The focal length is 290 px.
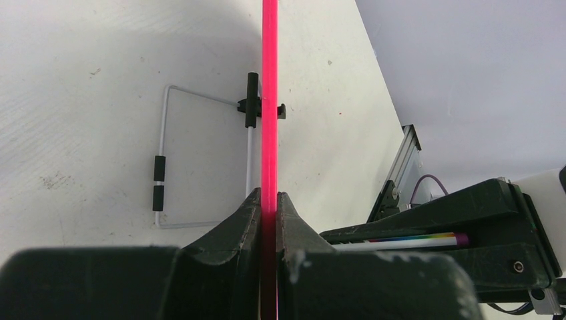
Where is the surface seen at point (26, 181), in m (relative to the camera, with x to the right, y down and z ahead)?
(-0.203, 0.014, 0.227)

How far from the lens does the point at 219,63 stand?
36.2 cm

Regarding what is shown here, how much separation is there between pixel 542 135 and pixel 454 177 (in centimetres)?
24.7

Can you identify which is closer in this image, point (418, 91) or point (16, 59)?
point (16, 59)

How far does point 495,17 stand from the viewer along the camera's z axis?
1.800 feet

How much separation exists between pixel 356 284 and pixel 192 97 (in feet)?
1.098

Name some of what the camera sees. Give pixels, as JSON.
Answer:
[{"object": "wire stand", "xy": [161, 167]}]

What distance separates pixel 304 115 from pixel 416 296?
0.461m

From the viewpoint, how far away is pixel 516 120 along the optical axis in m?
0.657

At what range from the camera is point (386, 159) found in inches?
27.91

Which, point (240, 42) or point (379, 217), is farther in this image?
point (379, 217)

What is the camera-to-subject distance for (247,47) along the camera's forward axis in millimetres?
395

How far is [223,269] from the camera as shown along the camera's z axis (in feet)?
0.158

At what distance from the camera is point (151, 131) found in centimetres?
29.9

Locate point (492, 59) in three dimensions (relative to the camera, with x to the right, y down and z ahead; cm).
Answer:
(44.4, -22.0, 59.8)

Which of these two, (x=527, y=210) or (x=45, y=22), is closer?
(x=527, y=210)

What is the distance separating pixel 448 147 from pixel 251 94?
66.9 centimetres

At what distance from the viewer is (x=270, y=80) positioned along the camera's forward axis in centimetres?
12.1
